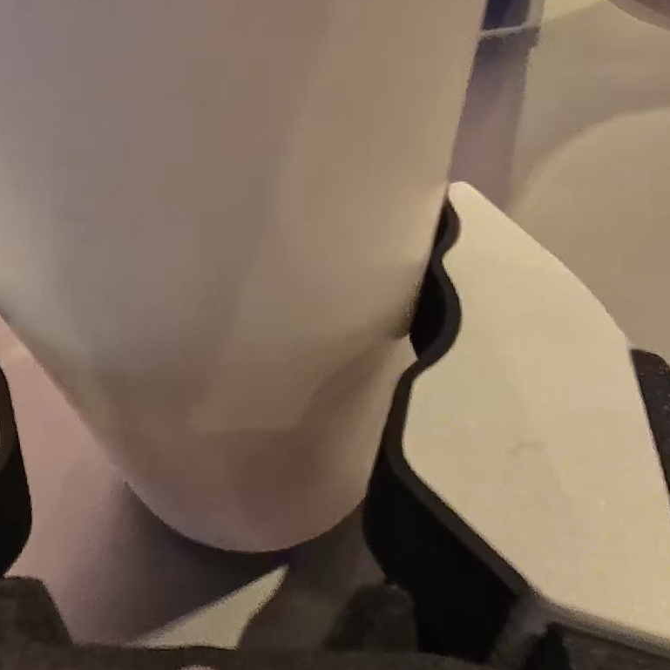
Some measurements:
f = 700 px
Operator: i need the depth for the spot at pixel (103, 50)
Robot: Around 4.5 cm.
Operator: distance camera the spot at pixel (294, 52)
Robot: Around 5.0 cm.
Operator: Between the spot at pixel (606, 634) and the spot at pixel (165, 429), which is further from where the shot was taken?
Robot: The spot at pixel (165, 429).
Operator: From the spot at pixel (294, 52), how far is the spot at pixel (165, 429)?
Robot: Around 6.5 cm.
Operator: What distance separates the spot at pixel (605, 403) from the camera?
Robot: Around 8.9 cm.
